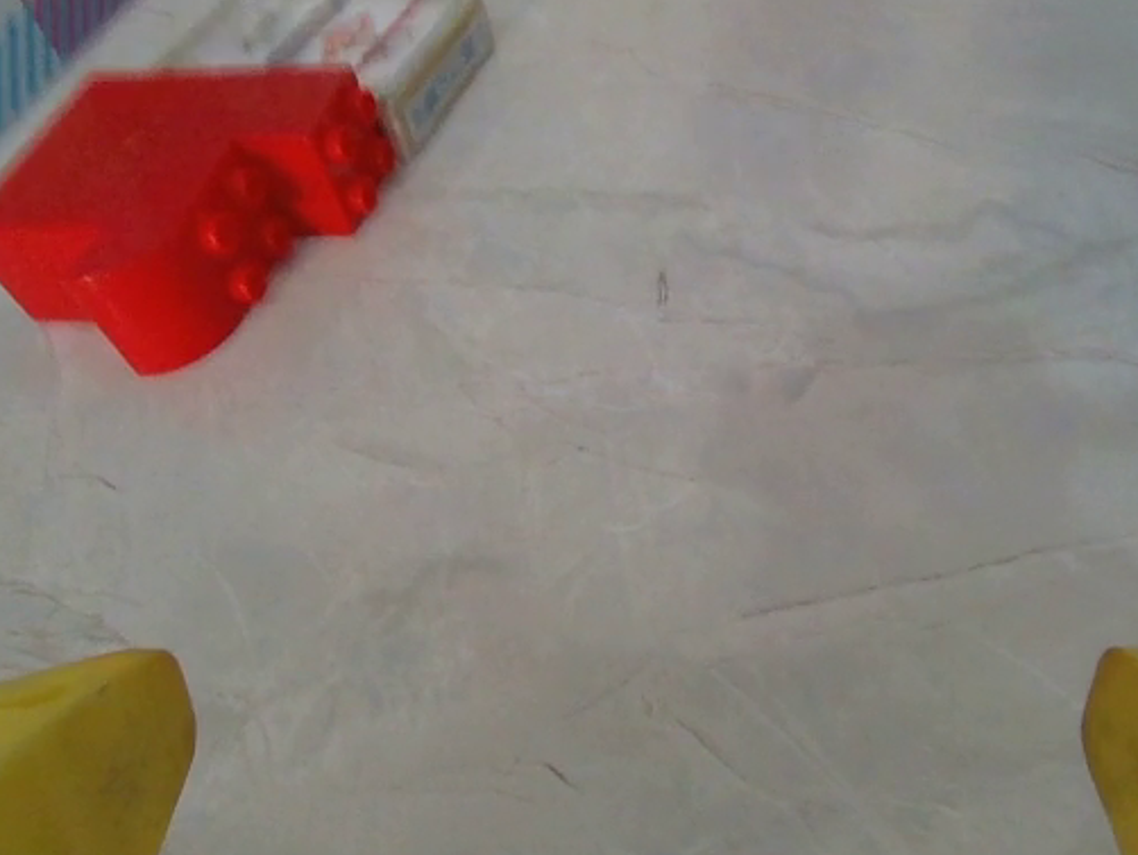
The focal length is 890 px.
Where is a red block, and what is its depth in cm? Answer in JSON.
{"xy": [146, 221], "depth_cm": 19.5}
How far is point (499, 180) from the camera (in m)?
0.241
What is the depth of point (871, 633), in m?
0.152
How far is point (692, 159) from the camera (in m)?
0.238
